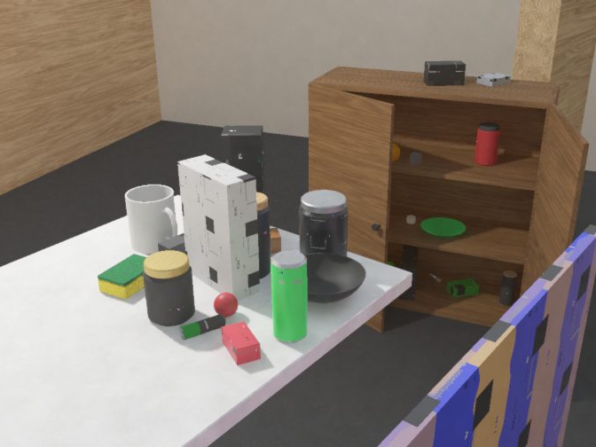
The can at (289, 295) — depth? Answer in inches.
39.4
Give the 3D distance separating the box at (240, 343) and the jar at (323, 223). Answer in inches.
11.9
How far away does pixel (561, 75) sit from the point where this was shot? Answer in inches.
106.7
